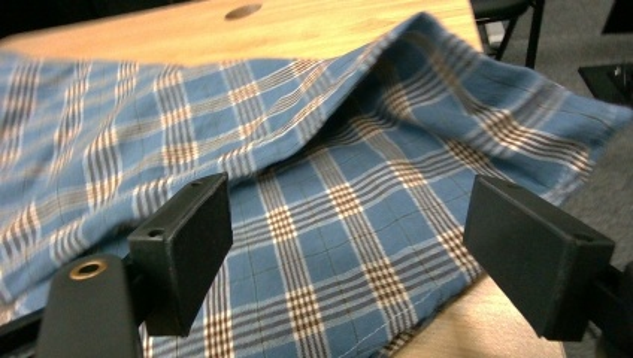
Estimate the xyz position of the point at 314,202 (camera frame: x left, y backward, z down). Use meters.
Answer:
(0.001, -0.170, 0.012)

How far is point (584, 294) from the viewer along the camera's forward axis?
2.57 inches

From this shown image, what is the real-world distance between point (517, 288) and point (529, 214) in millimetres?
19

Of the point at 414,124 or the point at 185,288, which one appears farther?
the point at 414,124

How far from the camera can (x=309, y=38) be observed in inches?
11.83

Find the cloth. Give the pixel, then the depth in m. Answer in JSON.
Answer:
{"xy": [314, 224], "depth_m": 0.161}

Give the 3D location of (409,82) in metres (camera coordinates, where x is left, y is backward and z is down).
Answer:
(-0.052, -0.180, -0.053)

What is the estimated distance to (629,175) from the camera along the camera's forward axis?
0.86 metres

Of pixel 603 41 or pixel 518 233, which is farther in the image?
pixel 603 41

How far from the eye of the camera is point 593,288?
0.06 meters

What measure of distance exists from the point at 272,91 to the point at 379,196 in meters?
0.12

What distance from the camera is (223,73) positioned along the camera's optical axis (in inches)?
10.36

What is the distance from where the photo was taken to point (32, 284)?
17.1 cm

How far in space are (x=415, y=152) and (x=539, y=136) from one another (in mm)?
57

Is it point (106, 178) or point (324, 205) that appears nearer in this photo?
point (324, 205)

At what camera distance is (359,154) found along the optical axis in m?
0.18

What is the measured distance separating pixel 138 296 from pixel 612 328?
3.58 inches

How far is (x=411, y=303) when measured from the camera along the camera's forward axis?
0.13 m
